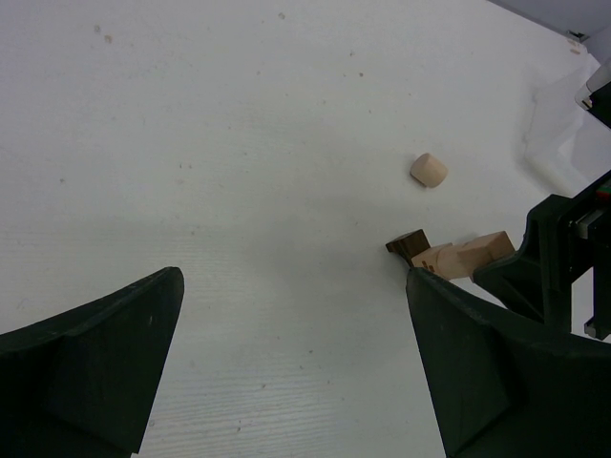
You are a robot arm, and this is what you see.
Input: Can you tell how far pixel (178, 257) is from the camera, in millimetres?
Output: 298 millimetres
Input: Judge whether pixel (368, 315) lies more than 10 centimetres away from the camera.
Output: Yes
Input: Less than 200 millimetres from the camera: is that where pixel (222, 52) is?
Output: No
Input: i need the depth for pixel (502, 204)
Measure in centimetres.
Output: 48.9 centimetres
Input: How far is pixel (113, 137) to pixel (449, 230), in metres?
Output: 0.357 metres
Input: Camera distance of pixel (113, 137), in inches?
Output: 11.7 inches
